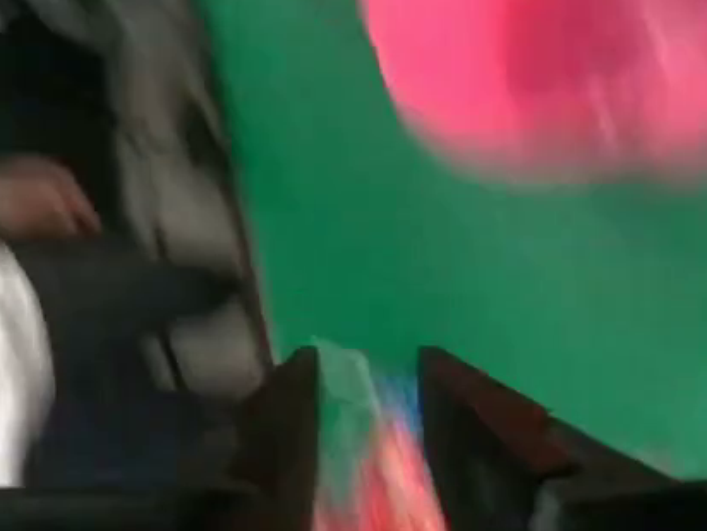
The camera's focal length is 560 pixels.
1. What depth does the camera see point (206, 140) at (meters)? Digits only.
0.469
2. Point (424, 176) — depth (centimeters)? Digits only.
32.6
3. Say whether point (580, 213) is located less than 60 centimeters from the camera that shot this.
yep
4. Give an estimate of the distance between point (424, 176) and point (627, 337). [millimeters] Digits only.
137
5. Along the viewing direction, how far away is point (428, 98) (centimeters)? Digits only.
20.7
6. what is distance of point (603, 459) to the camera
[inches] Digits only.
2.5
